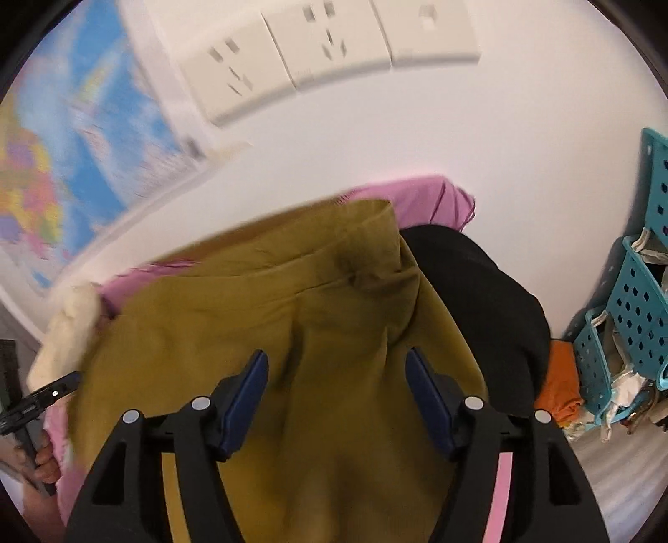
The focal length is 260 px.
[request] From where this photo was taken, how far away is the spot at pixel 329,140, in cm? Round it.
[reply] 23 cm
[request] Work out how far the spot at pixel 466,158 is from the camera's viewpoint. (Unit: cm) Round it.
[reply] 24 cm
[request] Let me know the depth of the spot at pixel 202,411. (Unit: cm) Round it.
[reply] 7 cm
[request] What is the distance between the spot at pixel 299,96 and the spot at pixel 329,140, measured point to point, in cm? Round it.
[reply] 6 cm
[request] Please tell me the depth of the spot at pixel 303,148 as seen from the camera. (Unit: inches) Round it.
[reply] 9 in
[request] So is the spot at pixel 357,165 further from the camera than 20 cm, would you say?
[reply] yes
